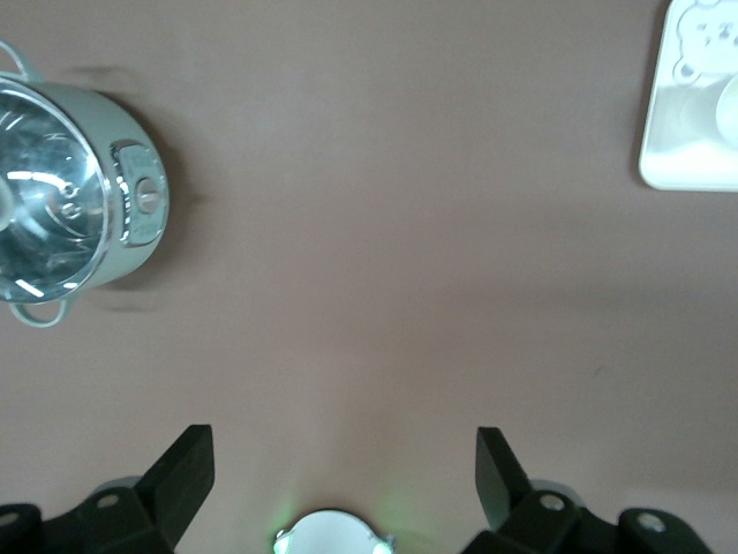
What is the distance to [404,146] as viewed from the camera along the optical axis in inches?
21.88

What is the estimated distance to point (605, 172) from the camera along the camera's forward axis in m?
0.545

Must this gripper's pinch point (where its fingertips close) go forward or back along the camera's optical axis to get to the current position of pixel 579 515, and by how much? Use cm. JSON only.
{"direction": "back", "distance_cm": 6.4}

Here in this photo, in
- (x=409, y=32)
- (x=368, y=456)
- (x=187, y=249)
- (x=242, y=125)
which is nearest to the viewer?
(x=409, y=32)

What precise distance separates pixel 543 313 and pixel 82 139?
57.8cm

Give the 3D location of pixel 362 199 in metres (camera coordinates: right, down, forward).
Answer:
(-0.013, -0.107, 0.578)

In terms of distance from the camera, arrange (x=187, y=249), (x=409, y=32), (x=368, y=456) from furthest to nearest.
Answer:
(x=368, y=456)
(x=187, y=249)
(x=409, y=32)

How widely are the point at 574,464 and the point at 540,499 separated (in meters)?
0.649

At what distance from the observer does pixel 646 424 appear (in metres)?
0.631

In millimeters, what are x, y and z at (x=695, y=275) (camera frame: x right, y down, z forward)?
(416, -9, 570)

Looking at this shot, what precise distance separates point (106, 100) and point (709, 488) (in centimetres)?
97.2

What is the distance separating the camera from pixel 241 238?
0.605 meters

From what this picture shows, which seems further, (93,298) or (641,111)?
(93,298)

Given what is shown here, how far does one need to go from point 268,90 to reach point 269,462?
1.779 feet

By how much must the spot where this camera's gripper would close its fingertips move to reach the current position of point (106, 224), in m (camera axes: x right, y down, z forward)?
(-0.272, -0.123, 0.307)

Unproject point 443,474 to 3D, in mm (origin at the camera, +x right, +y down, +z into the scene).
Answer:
(108, 295, 681)

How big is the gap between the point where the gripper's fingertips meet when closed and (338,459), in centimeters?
56.7

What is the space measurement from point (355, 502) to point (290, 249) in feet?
1.367

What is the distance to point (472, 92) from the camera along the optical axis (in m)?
0.533

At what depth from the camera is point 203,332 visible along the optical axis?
2.129 feet

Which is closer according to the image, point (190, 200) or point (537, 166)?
point (537, 166)

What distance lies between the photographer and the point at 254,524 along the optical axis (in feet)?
2.418

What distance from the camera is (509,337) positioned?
0.613 meters

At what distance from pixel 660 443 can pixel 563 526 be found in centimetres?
68.3

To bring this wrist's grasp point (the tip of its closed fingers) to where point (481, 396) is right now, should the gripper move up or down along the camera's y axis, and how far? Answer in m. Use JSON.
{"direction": "down", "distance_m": 0.102}

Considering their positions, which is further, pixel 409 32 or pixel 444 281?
pixel 444 281

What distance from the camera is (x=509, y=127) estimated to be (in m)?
0.540
